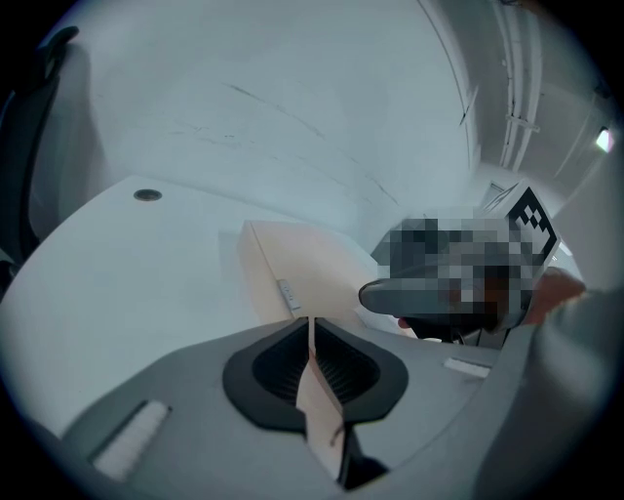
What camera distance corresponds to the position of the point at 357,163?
21.98 inches

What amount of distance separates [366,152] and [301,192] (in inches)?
13.07

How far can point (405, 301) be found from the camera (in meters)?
0.103

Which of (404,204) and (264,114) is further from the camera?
(404,204)

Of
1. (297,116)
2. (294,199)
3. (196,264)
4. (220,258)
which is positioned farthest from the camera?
(294,199)

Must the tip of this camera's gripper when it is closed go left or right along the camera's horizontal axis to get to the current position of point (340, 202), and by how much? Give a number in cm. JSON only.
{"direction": "right", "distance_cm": 12.4}

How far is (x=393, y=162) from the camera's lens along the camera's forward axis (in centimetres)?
63.1

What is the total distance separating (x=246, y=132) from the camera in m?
0.338

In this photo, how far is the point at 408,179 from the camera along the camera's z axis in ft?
2.464

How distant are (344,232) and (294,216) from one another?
0.315m

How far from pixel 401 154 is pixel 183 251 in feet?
3.061

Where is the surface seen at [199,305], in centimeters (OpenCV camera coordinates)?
(-15.4, 8.0, 16.5)

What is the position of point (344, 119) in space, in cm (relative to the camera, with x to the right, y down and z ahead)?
(11.8, -45.5, 42.3)

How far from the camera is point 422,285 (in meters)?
0.093

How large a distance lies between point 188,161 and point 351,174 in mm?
586

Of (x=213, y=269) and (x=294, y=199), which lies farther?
(x=294, y=199)

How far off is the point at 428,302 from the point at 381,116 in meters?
0.719

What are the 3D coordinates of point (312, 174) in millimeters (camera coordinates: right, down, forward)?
(3, -267, 509)

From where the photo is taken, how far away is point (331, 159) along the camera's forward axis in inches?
19.87

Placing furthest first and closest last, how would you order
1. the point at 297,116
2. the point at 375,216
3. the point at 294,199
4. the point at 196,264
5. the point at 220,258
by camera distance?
the point at 375,216 > the point at 294,199 > the point at 297,116 > the point at 220,258 > the point at 196,264

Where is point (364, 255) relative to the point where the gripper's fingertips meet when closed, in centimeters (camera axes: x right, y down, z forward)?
(22.2, -1.6, 51.2)

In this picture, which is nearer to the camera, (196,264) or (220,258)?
(196,264)

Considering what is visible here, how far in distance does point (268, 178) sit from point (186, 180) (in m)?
0.254

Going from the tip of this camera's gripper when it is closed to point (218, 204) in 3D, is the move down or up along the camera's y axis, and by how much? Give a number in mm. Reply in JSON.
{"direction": "up", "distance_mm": 172}

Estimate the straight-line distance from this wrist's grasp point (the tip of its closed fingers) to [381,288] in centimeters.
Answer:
5.6

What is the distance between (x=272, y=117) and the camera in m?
0.341

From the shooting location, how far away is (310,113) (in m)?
0.374
